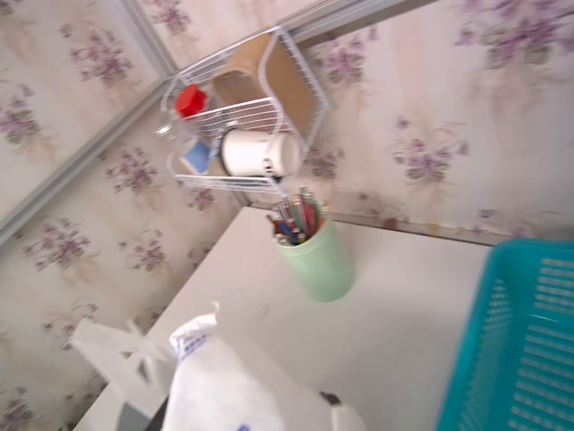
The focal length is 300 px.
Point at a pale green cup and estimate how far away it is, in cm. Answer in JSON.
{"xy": [318, 259], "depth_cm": 49.0}
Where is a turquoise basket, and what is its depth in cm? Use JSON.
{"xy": [551, 427], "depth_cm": 32.1}
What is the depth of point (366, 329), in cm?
49.3
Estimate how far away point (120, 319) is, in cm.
77.8
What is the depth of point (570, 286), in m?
0.35
